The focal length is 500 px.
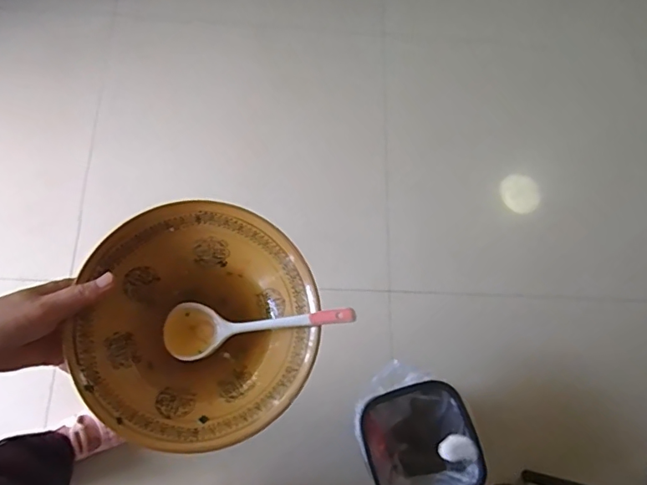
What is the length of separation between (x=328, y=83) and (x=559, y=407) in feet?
3.492

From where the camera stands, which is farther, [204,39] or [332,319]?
[204,39]

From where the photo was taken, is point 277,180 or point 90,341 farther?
point 277,180

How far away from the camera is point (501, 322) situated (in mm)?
1295

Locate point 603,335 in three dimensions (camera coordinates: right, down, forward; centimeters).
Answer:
(71.0, 23.6, 127.2)

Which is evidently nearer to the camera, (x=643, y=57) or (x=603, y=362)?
(x=603, y=362)

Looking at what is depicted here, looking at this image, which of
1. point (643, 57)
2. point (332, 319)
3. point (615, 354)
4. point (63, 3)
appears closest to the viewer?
point (332, 319)

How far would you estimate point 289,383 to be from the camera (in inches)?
16.45

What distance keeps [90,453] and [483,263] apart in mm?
1034

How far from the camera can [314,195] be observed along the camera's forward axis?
140.3cm

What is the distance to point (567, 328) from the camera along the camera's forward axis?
50.89 inches

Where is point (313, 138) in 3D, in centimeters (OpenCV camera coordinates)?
(-3.0, -29.6, 143.2)

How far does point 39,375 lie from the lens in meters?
1.106

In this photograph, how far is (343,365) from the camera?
4.048 ft

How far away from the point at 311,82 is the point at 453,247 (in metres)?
0.617

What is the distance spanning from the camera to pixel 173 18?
4.911 feet

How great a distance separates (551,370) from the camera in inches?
50.76

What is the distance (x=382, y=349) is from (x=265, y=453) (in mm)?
374

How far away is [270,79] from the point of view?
1.450m

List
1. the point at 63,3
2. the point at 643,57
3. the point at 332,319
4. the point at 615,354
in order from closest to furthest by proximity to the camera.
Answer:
the point at 332,319
the point at 615,354
the point at 63,3
the point at 643,57

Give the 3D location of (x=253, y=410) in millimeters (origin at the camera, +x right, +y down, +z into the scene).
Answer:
(-57, 138, 411)

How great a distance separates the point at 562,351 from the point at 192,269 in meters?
1.135

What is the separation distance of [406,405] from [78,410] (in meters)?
0.721
